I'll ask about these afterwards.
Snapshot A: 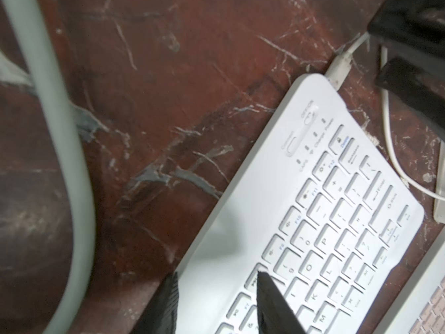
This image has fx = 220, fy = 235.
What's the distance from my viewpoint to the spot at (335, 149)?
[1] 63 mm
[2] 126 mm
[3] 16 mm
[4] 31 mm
[2]
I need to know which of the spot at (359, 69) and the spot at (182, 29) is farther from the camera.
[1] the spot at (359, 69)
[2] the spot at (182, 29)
[1]
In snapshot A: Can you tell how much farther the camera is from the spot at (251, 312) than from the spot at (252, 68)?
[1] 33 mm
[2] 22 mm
[2]
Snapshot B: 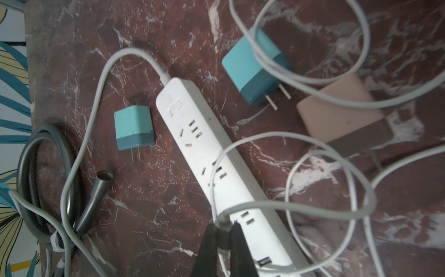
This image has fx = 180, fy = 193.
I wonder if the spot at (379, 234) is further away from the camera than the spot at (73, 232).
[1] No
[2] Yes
[1]
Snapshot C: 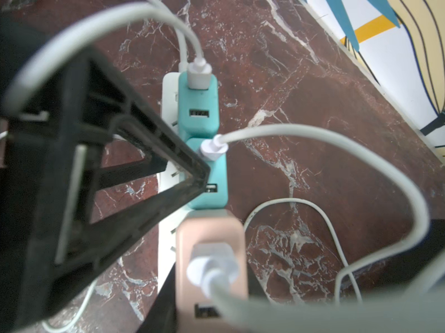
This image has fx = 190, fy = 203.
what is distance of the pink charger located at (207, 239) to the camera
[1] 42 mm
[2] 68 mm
[2]
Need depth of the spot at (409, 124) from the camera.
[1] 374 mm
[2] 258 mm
[2]
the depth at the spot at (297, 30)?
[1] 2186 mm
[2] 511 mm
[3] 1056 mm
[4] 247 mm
[4]
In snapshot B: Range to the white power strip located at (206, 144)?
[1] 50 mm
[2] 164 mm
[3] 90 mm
[2]
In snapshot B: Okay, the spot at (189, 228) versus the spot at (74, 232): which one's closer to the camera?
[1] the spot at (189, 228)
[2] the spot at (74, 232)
[1]
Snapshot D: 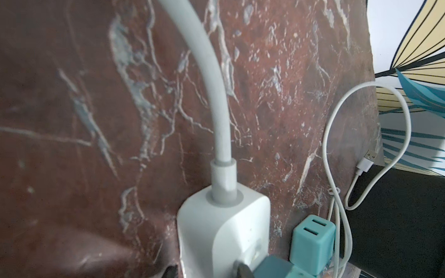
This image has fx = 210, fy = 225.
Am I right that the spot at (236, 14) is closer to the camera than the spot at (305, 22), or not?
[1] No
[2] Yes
[2]
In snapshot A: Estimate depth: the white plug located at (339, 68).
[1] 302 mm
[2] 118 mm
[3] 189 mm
[2]
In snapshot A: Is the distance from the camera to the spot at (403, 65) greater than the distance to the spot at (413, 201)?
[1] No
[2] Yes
[1]
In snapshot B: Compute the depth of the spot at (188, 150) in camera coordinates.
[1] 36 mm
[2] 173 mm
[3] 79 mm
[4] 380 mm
[2]
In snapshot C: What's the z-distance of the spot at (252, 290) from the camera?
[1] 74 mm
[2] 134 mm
[1]
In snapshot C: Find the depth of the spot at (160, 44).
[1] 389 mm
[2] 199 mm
[2]
